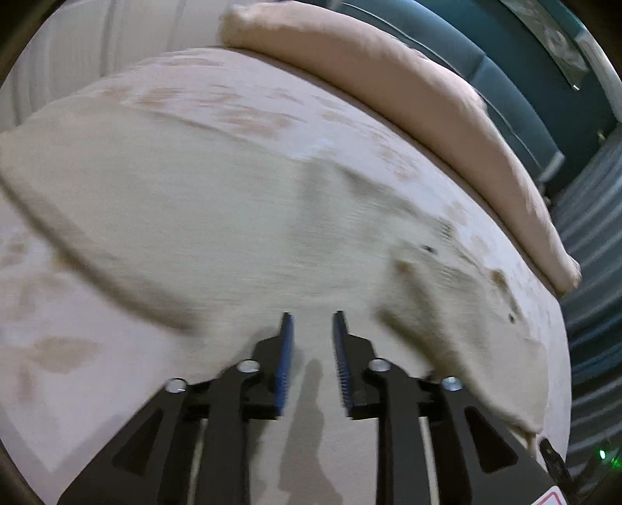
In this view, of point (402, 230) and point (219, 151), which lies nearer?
point (219, 151)

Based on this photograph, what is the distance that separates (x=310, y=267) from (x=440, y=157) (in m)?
0.529

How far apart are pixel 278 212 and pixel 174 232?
0.077 m

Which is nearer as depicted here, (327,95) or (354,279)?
(354,279)

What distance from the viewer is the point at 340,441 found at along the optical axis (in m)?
0.110

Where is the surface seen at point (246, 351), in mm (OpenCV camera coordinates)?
(-35, 49, 117)

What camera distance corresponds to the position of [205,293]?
0.122m

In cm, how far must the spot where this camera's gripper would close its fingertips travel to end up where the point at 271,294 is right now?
2.9

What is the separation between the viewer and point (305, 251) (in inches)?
6.63

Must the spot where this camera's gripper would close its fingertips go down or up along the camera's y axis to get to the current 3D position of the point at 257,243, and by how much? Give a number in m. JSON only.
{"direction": "up", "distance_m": 0.045}

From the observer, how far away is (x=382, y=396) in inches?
2.64

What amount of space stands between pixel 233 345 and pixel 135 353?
54 mm

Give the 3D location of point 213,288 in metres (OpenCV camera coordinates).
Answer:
(-0.055, 0.016, 0.125)

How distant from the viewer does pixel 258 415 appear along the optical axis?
67mm

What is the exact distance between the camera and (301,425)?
0.355 ft

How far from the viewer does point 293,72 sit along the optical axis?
0.378 meters

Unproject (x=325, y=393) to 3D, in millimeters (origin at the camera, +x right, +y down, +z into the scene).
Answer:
(8, 78, 124)

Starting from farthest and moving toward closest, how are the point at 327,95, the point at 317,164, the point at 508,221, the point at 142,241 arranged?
the point at 508,221
the point at 327,95
the point at 317,164
the point at 142,241

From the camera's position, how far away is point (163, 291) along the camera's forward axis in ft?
0.362

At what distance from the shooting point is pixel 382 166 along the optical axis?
0.970ft

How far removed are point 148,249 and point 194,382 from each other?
0.078 m

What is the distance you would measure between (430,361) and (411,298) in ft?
0.186

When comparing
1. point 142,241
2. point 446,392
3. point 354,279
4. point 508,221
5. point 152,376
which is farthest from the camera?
point 508,221

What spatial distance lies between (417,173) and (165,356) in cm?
39.8

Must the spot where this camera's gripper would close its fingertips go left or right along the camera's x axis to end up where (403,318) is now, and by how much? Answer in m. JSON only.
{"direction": "right", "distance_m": 0.072}

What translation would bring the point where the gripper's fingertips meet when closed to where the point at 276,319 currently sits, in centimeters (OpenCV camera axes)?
(-2.0, 0.0, 0.4)

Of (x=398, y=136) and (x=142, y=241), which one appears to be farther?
(x=398, y=136)
